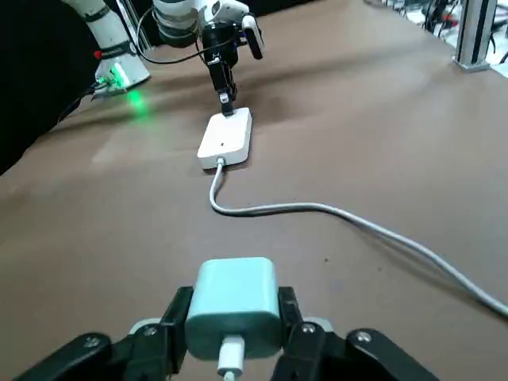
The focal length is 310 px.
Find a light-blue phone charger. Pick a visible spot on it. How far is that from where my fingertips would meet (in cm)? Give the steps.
Where the fingertips would meet: pixel (238, 299), depth ≈ 15.6 cm
Light-blue phone charger: pixel (233, 321), depth ≈ 12.2 cm
Forward = object depth - fingertip depth = 12.2 - 15.6 = -3.4 cm
Right of the fingertips ≈ 0.0 cm
Down from the fingertips ≈ -0.3 cm
Total distance = sqrt(forward^2 + right^2 + down^2) = sqrt((-3.4)^2 + 0.0^2 + (-0.3)^2) = 3.4 cm
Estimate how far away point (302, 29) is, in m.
1.220
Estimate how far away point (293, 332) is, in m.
0.105
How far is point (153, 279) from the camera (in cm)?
38.4
